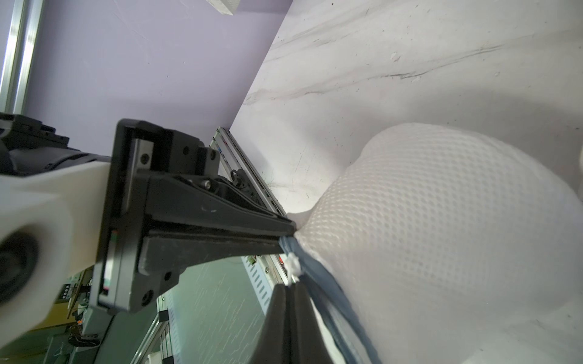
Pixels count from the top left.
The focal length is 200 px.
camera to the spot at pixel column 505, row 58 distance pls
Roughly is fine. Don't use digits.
Twenty-one centimetres
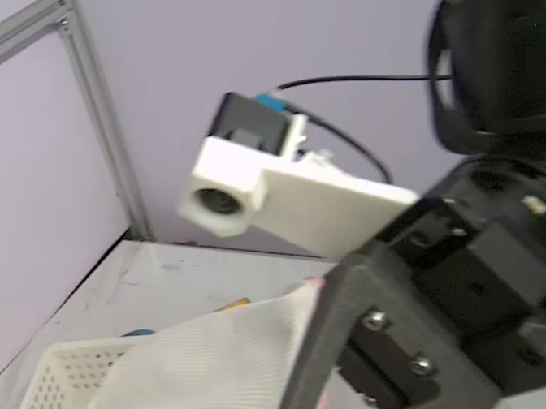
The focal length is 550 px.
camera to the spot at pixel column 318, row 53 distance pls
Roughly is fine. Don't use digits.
Seventy-five centimetres
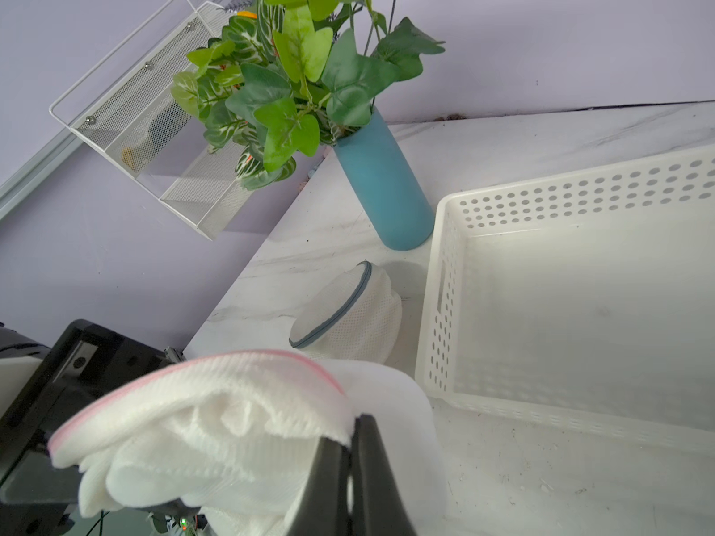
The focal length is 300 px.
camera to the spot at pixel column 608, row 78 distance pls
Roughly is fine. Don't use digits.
Forty-four centimetres
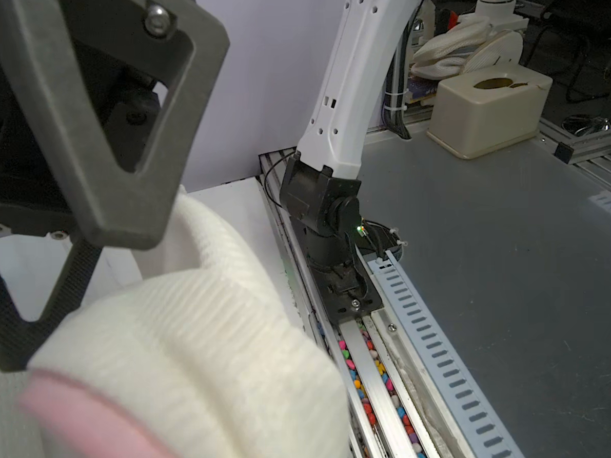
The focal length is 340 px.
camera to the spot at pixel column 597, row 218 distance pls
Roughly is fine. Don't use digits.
Fifty-three centimetres
